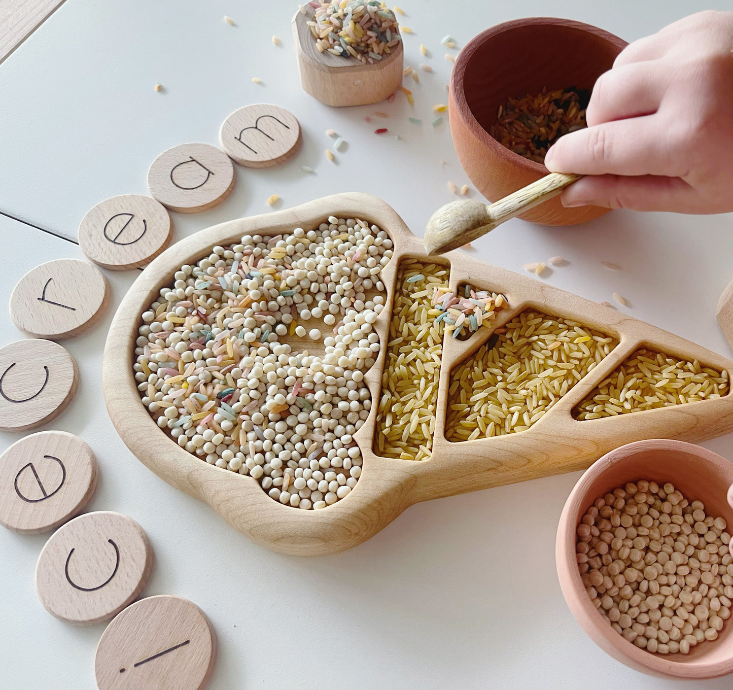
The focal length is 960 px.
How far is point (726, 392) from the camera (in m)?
0.411
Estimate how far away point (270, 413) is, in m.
0.408
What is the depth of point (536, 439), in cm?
39.6
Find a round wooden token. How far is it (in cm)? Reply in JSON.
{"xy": [156, 647], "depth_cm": 38.2}
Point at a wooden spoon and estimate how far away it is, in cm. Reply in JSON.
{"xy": [484, 216], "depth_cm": 38.0}
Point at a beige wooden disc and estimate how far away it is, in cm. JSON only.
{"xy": [93, 566], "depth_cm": 39.4}
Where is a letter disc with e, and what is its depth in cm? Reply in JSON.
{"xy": [125, 232], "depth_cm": 46.5}
